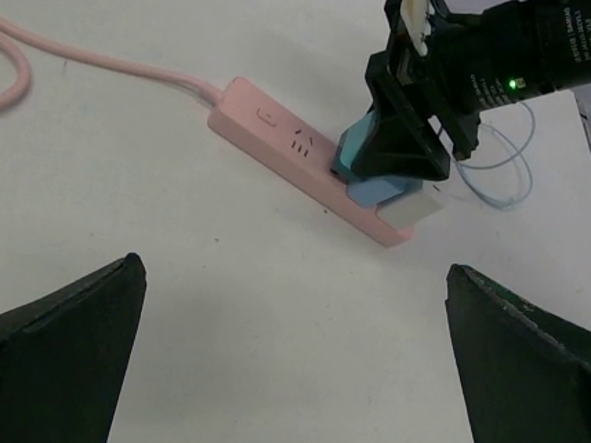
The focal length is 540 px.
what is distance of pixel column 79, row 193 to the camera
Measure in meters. 0.356 meters
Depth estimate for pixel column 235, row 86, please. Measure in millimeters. 426 millimeters
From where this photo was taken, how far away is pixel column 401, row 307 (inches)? 18.7 inches
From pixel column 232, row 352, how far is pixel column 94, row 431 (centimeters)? 25.9 centimeters
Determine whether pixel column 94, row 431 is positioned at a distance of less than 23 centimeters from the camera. Yep
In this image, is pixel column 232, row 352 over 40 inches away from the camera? Nope
